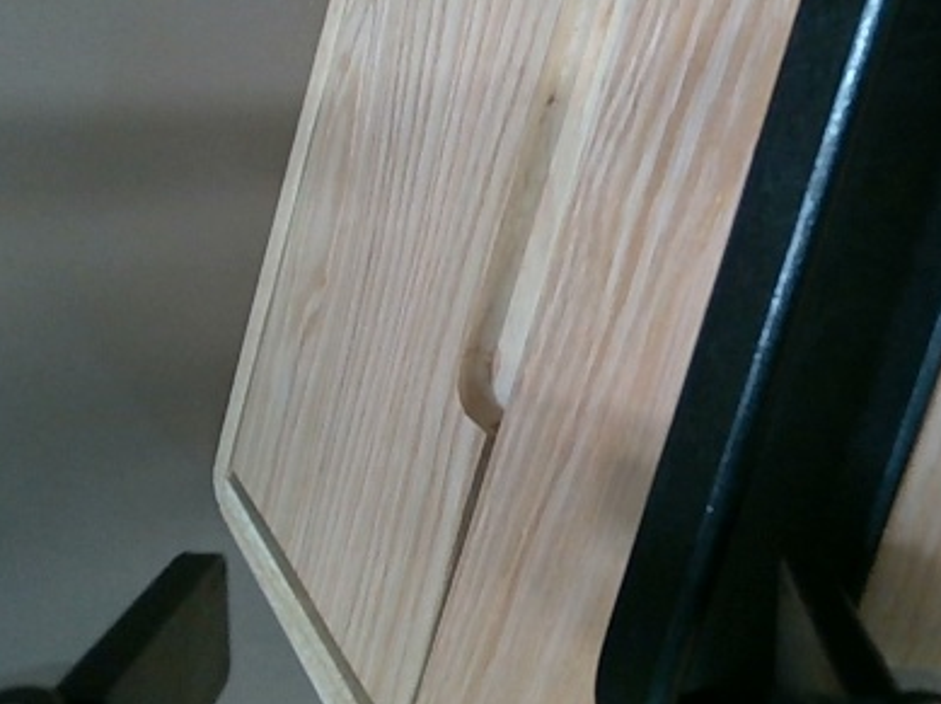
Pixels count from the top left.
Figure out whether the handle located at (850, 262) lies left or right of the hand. Right
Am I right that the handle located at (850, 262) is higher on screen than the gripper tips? Yes
